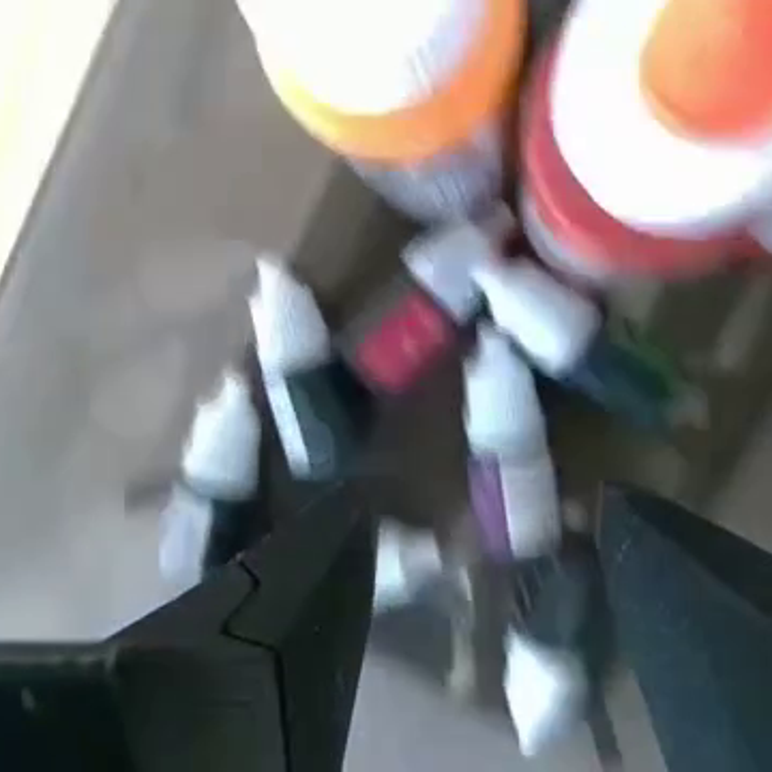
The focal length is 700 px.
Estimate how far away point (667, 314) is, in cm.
16.2
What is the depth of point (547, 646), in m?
0.160
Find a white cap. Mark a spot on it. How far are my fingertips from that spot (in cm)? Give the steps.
Where the fingertips would meet: at (502, 514), depth: about 11.0 cm
White cap: at (545, 314), depth: about 14.3 cm
Ahead = object depth - fingertip depth = 14.3 - 11.0 = 3.3 cm
Right of the fingertips: about 1.2 cm
Down from the fingertips: about -3.5 cm
Straight-line distance = sqrt(ahead^2 + right^2 + down^2) = sqrt(3.3^2 + 1.2^2 + (-3.5)^2) = 5.0 cm
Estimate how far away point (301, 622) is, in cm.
6.3
